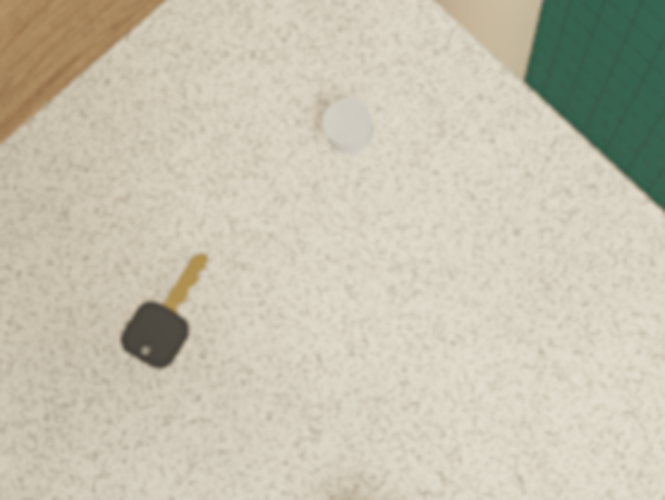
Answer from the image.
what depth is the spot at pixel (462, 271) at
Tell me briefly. Estimated at 38.3 centimetres.
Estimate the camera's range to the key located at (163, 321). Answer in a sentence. The depth is 38.7 centimetres.
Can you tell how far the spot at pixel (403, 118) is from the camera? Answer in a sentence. It's 40.3 centimetres away.
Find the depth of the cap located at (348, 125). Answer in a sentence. That's 39.2 centimetres.
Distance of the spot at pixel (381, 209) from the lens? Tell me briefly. Somewhere near 39.3 centimetres.
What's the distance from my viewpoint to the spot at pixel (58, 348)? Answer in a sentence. I'd say 39.2 centimetres.
